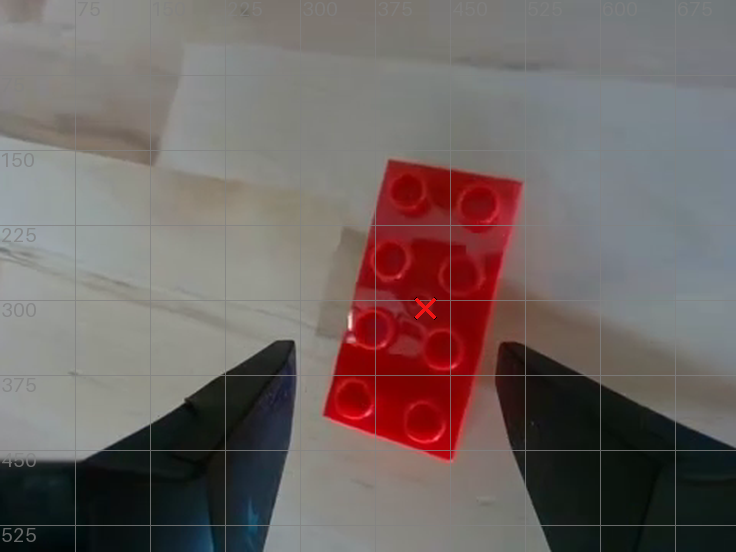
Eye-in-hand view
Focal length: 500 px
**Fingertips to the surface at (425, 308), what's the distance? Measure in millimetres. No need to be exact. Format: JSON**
{"answer_mm": 14}

